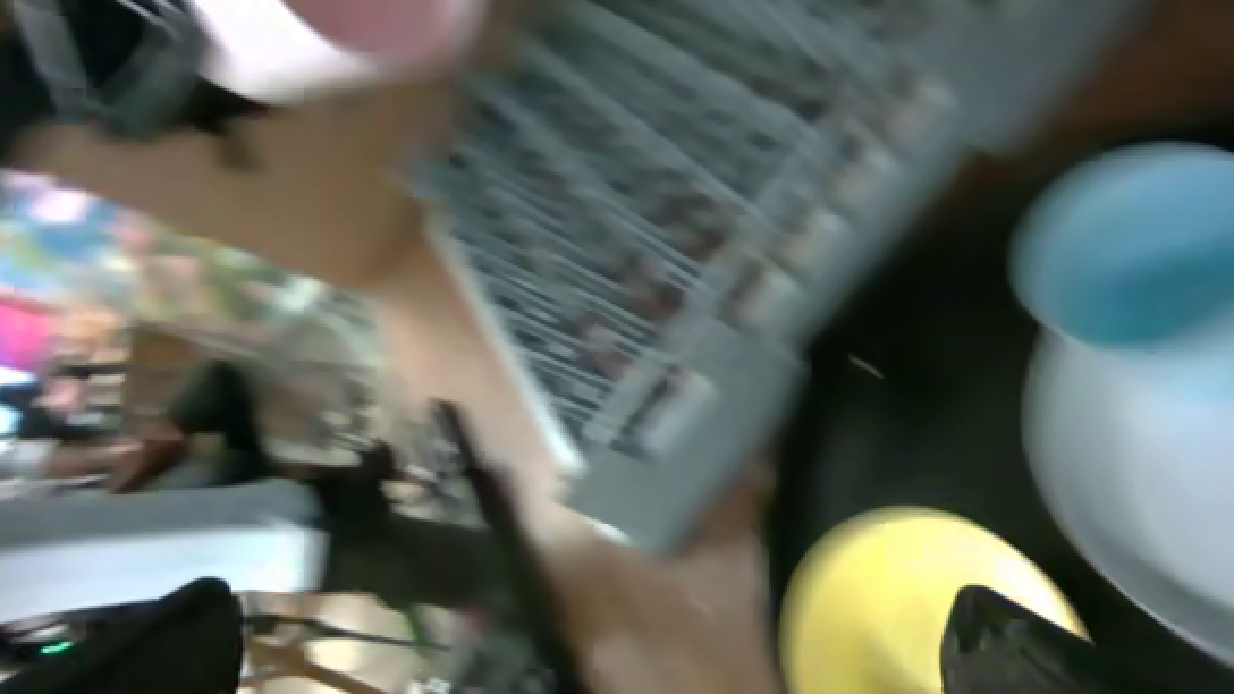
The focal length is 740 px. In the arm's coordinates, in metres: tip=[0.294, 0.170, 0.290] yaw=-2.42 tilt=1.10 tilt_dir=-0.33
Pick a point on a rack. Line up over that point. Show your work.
Rack: at (779, 193)
Where the gripper would land: (1122, 682)
Error right in the picture ≈ -0.071 m
Error up in the picture ≈ 0.225 m
Picture right, in the arm's axes = (cos(yaw), sin(yaw)) = (cos(-2.42), sin(-2.42)) = (-0.751, -0.661)
Picture up, in the arm's axes = (-sin(yaw), cos(yaw)) = (0.661, -0.751)
Move = error right · picture right + error up · picture up = -0.071 · (-0.751, -0.661) + 0.225 · (0.661, -0.751) = (0.202, -0.122) m
New position = tip + move = (0.294, 0.170) + (0.202, -0.122) = (0.496, 0.048) m
Length of the move = √(0.202² + (-0.122)²) = 0.236 m
Lined up already (within 0.02 m)? 0.236 ≥ 0.02, so no
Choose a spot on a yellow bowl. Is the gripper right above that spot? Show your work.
Yellow bowl: at (892, 622)
Where the gripper would land: (1122, 682)
Error right in the picture ≈ -0.085 m
Error up in the picture ≈ 0.028 m
Picture right, in the arm's axes = (cos(yaw), sin(yaw)) = (cos(-2.42), sin(-2.42)) = (-0.751, -0.661)
Picture up, in the arm's axes = (-sin(yaw), cos(yaw)) = (0.661, -0.751)
Move = error right · picture right + error up · picture up = -0.085 · (-0.751, -0.661) + 0.028 · (0.661, -0.751) = (0.082, 0.035) m
New position = tip + move = (0.294, 0.170) + (0.082, 0.035) = (0.376, 0.205) m
Length of the move = √(0.082² + 0.035²) = 0.089 m
Lined up (within 0.02 m)? 0.089 ≥ 0.02, so no
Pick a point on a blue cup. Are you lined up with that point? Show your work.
Blue cup: at (1151, 239)
Where the gripper would land: (1122, 682)
Error right in the picture ≈ 0.061 m
Error up in the picture ≈ 0.158 m
Picture right, in the arm's axes = (cos(yaw), sin(yaw)) = (cos(-2.42), sin(-2.42)) = (-0.751, -0.661)
Picture up, in the arm's axes = (-sin(yaw), cos(yaw)) = (0.661, -0.751)
Move = error right · picture right + error up · picture up = 0.061 · (-0.751, -0.661) + 0.158 · (0.661, -0.751) = (0.059, -0.159) m
New position = tip + move = (0.294, 0.170) + (0.059, -0.159) = (0.353, 0.011) m
Length of the move = √(0.059² + (-0.159)²) = 0.170 m
Lined up (within 0.02 m)? 0.170 ≥ 0.02, so no
